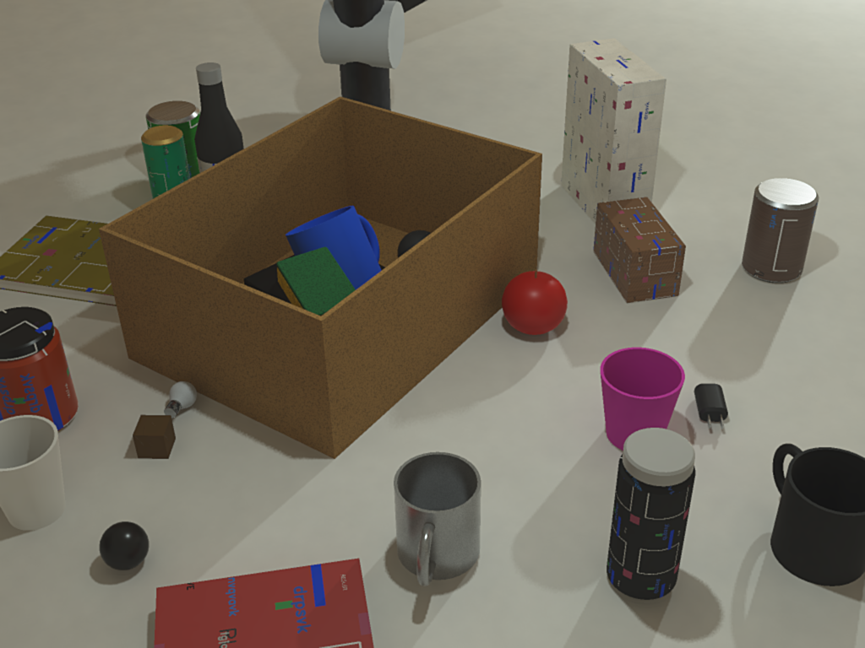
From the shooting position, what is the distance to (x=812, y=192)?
126.9 centimetres

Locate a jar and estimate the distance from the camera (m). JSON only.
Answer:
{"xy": [650, 512], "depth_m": 0.848}

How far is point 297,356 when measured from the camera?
3.331 feet

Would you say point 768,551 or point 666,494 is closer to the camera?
point 666,494

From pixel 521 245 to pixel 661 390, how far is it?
0.908ft

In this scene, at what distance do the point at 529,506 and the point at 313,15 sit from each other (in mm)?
1393

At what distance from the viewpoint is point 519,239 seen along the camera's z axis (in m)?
1.26

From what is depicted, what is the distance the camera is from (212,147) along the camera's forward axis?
1331mm

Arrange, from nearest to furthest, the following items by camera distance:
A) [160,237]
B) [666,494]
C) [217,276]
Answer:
[666,494] → [217,276] → [160,237]

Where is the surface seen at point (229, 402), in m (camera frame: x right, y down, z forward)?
(-0.215, 0.083, 1.128)

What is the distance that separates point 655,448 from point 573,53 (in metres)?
0.71

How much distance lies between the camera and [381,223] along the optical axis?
1.44m

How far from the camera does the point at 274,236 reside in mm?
1347

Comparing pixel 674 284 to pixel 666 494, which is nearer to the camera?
pixel 666 494

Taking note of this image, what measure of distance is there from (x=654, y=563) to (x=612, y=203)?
0.57 m

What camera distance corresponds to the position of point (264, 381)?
106.9 centimetres

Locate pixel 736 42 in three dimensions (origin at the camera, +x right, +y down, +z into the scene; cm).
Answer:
(55.8, -51.8, 195.9)

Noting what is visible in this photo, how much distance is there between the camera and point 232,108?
1.76 m
